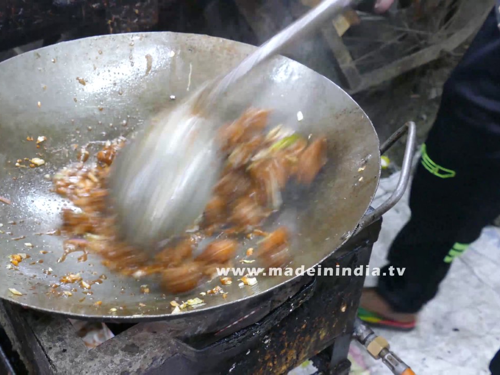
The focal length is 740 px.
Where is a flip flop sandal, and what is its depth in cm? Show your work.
Location: (384, 321)
Opposite edges: (357, 313), (413, 328)
Apparent span = √((413 − 357)² + (328 − 313)²) = 58 px
True span ≈ 10.7 cm
Distance = focal length × true span ÷ apparent span = 740 × 10.7 ÷ 58 = 136.5 cm
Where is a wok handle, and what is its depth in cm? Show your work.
Location: (403, 172)
Opposite edges: (358, 230), (413, 123)
Apparent span = √((413 − 358)² + (230 − 123)²) = 120 px
True span ≈ 13.1 cm
Distance = focal length × true span ÷ apparent span = 740 × 13.1 ÷ 120 = 80.8 cm
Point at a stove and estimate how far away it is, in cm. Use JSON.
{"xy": [197, 336], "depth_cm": 83.2}
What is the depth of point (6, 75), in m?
0.990
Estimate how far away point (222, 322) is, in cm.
83.2
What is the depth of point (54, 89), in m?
1.024
